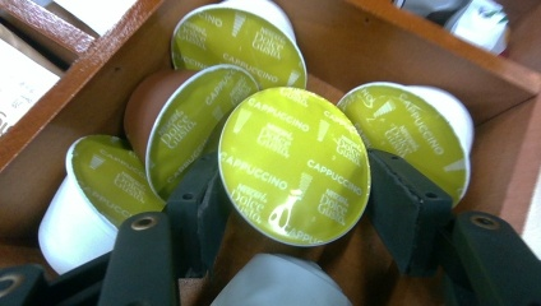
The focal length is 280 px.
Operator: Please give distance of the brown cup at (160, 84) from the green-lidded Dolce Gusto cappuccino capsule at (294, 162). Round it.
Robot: 0.05 m
